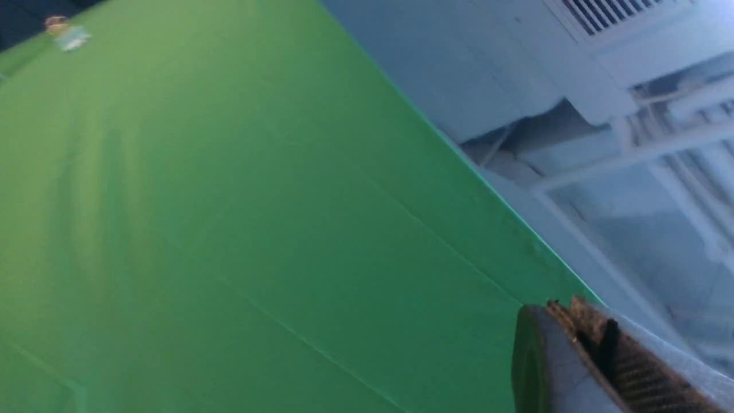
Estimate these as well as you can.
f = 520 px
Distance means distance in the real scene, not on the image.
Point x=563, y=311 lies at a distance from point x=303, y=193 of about 354 millimeters.
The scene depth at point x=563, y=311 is 110 millimeters.
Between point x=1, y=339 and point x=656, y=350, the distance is 405 millimeters.
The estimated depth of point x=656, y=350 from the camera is 93 millimeters.
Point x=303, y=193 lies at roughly 448 millimeters from the camera.
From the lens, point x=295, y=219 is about 441 millimeters away.
